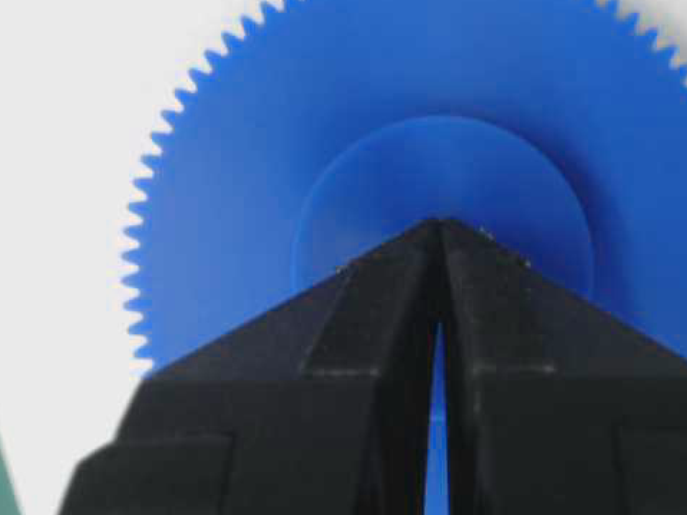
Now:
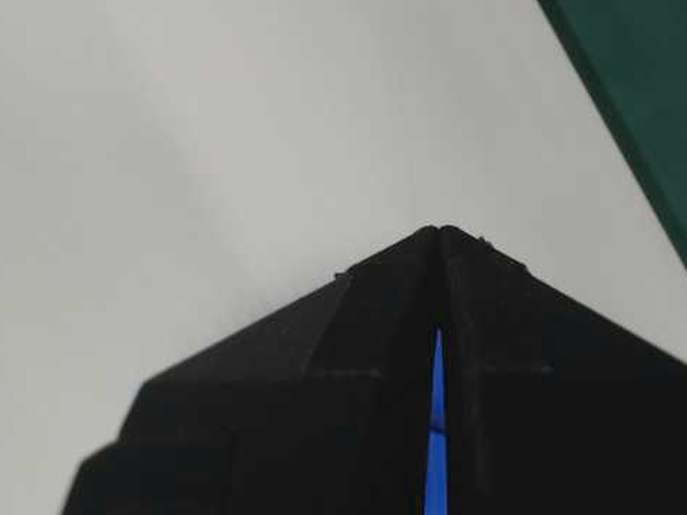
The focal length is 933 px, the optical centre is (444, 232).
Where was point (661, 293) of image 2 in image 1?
out of view
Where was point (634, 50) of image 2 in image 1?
out of view
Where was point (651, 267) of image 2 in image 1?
out of view
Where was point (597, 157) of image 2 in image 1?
out of view
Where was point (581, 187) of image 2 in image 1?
out of view
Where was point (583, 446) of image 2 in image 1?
on the gripper
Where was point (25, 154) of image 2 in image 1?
hidden
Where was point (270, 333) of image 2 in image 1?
on the gripper
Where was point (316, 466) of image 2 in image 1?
on the gripper
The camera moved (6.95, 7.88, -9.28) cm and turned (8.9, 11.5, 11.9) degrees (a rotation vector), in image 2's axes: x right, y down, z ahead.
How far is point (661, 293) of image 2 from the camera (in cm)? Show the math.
Same point in image 1: out of view, so can't triangulate
Estimated depth ~ 30.1 cm
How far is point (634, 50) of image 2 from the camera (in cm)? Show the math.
Same point in image 1: out of view, so can't triangulate
Estimated depth ~ 30.2 cm
